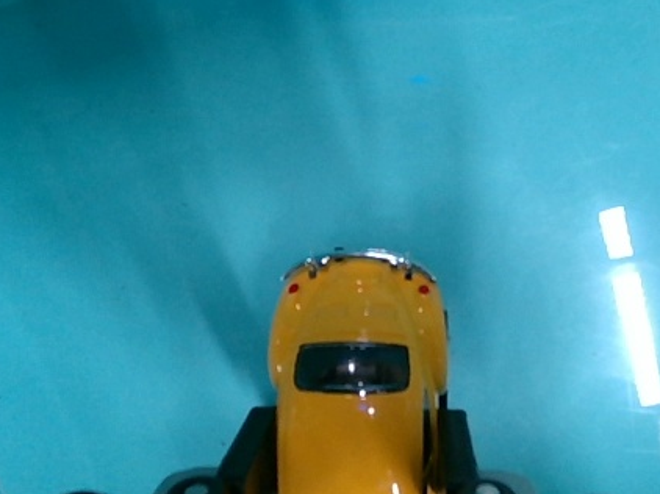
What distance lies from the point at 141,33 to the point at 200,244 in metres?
0.06

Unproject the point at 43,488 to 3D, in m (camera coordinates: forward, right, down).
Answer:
(0.205, -0.090, 0.076)

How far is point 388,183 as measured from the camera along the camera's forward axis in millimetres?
157

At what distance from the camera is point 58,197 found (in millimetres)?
174

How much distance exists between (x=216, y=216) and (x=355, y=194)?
38 mm

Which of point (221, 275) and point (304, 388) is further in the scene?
point (221, 275)

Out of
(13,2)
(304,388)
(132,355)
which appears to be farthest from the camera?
(132,355)

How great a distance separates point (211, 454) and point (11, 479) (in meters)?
0.07

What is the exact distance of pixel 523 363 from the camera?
167 millimetres

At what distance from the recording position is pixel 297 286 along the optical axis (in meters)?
0.15

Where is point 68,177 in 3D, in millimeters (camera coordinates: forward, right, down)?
(171, -70, -19)

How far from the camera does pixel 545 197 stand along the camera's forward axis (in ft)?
0.50

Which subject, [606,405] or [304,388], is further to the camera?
[606,405]

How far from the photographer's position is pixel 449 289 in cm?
16.3

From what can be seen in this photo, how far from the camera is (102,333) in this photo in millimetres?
184

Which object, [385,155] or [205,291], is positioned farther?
[205,291]

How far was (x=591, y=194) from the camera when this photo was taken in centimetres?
14.9

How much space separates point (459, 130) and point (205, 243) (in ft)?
0.25

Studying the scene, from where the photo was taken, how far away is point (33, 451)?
20.1 cm

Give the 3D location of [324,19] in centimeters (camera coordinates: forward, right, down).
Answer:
(14.7, -0.1, -5.6)

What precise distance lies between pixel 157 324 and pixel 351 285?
6.7 cm

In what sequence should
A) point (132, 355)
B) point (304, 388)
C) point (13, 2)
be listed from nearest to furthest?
point (304, 388) → point (13, 2) → point (132, 355)
